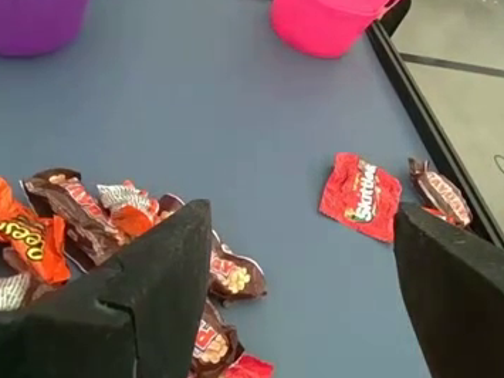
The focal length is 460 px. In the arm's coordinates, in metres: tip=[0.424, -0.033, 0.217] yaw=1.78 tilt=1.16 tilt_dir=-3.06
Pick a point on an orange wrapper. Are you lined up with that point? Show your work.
Orange wrapper: at (6, 222)
Spot straight below the gripper: below the image
Error right in the image ~ -0.117 m
Error up in the image ~ 0.091 m
Image right, in the arm's axes = (cos(yaw), sin(yaw)) = (cos(1.78), sin(1.78)) = (-0.208, 0.978)
Image up, in the arm's axes = (-sin(yaw), cos(yaw)) = (-0.978, -0.208)
Move = error right * image right + error up * image up = -0.117 * (-0.208, 0.978) + 0.091 * (-0.978, -0.208) = (-0.065, -0.133) m
Target = tip + move = (0.424, -0.033) + (-0.065, -0.133) = (0.359, -0.166) m
Distance to move = sqrt((-0.065)**2 + (-0.133)**2) = 0.148 m
Lined up (within 0.02 m)? 0.148 >= 0.02, so no
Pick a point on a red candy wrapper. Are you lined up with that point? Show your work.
Red candy wrapper: at (362, 192)
Spot straight below the gripper: below the image
Error right in the image ~ 0.146 m
Error up in the image ~ 0.199 m
Image right, in the arm's axes = (cos(yaw), sin(yaw)) = (cos(1.78), sin(1.78)) = (-0.208, 0.978)
Image up, in the arm's axes = (-sin(yaw), cos(yaw)) = (-0.978, -0.208)
Move = error right * image right + error up * image up = 0.146 * (-0.208, 0.978) + 0.199 * (-0.978, -0.208) = (-0.225, 0.101) m
Target = tip + move = (0.424, -0.033) + (-0.225, 0.101) = (0.199, 0.068) m
Distance to move = sqrt((-0.225)**2 + 0.101**2) = 0.247 m
Lined up (within 0.02 m)? 0.247 >= 0.02, so no
